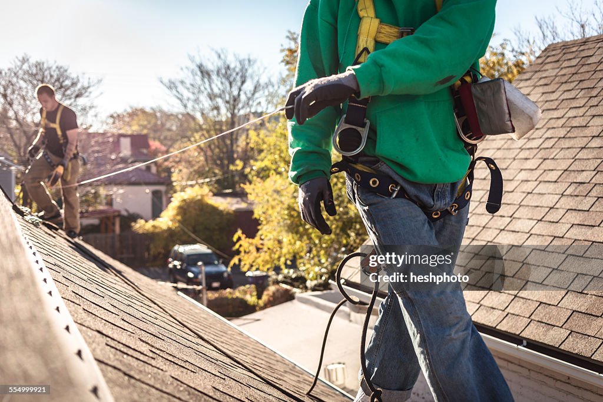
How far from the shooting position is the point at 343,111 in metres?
1.77

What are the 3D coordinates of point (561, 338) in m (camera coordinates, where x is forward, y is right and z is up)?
(2.96, 1.42, -0.75)

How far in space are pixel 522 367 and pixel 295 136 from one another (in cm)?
260

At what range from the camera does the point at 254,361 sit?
2.58 m

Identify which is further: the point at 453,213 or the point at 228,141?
the point at 228,141

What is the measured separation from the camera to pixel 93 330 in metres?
1.02

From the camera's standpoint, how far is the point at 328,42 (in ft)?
6.20

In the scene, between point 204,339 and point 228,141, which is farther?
point 228,141

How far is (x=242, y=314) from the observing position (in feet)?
50.8

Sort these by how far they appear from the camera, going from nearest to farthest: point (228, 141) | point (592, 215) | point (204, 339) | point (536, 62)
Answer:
point (204, 339), point (592, 215), point (536, 62), point (228, 141)

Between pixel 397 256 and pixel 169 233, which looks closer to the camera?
pixel 397 256

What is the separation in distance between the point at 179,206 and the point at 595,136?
22.0 meters

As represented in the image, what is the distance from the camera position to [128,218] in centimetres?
2941

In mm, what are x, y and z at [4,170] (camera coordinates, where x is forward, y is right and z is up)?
(6105, -3340, 338)

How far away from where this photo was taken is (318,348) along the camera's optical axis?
25.9ft

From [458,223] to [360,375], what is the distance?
2.06 ft

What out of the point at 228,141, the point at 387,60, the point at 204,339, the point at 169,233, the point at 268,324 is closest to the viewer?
the point at 387,60

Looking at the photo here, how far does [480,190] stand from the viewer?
4.52 meters

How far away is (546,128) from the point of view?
453cm

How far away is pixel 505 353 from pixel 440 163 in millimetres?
2329

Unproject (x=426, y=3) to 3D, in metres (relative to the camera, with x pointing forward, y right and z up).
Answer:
(1.67, 0.38, 0.61)

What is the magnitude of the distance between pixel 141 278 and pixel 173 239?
66.3 feet

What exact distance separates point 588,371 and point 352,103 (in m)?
2.07
